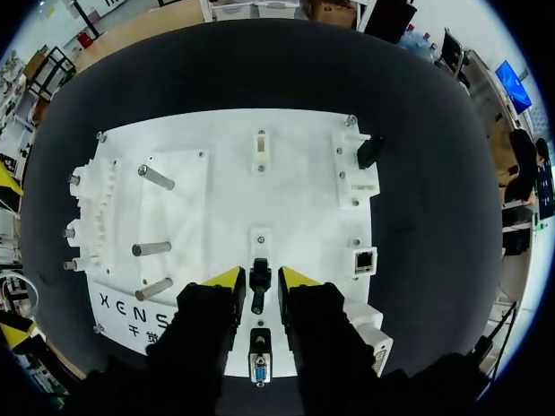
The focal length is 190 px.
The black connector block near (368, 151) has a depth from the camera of 0.114 metres.
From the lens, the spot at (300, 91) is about 0.169 metres away.
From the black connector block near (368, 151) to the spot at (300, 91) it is 0.106 metres.
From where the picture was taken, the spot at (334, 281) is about 0.142 metres away.
